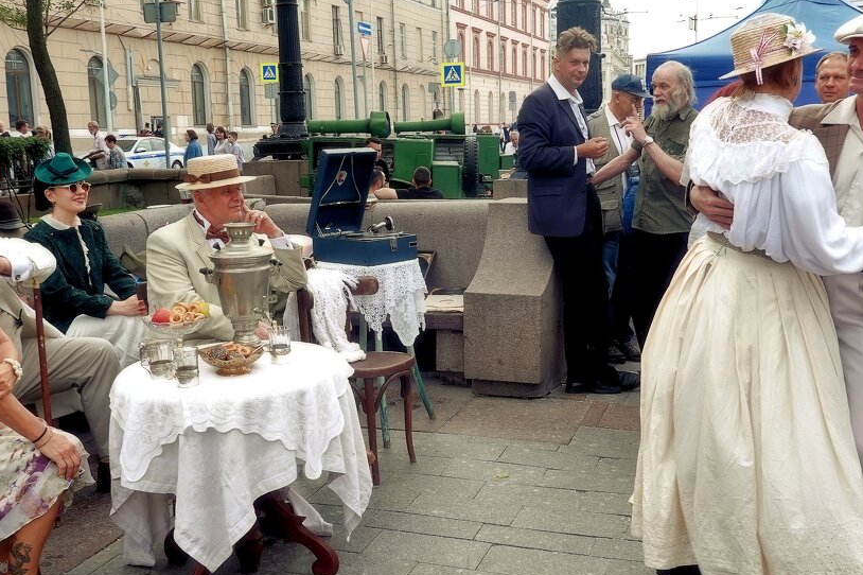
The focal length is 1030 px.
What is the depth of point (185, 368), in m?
3.494
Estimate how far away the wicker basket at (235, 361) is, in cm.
357.6
